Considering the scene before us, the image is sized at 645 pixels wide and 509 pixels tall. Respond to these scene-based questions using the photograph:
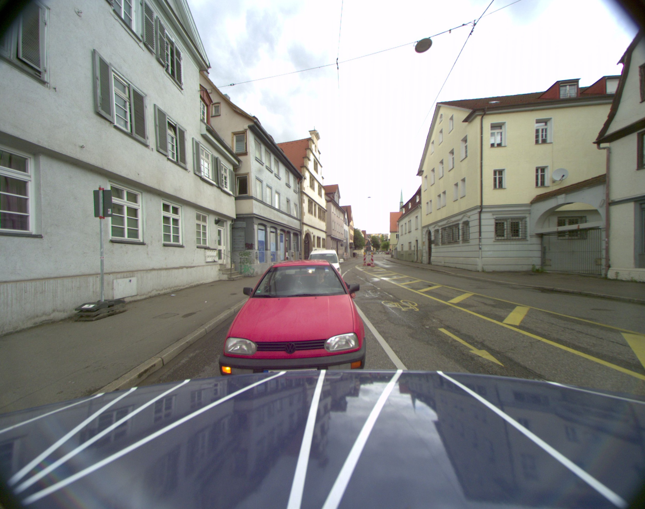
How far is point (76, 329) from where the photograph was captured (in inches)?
188

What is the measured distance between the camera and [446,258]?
68.0ft

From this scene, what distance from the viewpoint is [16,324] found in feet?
13.7

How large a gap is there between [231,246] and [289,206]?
29.6 ft

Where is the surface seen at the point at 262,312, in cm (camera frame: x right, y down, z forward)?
(-82, 74, 304)

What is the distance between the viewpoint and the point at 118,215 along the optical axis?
21.8 feet

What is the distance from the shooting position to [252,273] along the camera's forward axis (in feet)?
46.6

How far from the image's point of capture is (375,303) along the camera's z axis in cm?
731

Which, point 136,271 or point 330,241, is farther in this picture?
point 330,241

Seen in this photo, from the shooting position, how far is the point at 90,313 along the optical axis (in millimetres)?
4955

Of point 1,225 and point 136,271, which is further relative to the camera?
point 136,271

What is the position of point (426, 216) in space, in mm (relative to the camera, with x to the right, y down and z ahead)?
(11663, -4583, 25743)

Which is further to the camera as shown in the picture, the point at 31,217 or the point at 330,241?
the point at 330,241

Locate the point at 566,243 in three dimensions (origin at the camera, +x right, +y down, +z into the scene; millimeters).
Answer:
(15918, -873, 14868)

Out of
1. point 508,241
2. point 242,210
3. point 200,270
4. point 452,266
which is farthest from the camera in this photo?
point 452,266

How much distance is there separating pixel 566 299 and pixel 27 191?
48.9ft

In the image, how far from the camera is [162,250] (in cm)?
807

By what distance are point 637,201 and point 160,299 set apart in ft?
62.7

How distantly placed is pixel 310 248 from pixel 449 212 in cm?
1511

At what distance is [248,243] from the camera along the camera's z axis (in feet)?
46.6

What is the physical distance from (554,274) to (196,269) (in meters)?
20.0

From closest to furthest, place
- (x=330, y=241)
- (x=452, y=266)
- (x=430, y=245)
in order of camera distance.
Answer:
(x=452, y=266)
(x=430, y=245)
(x=330, y=241)

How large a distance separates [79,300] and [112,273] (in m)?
1.10
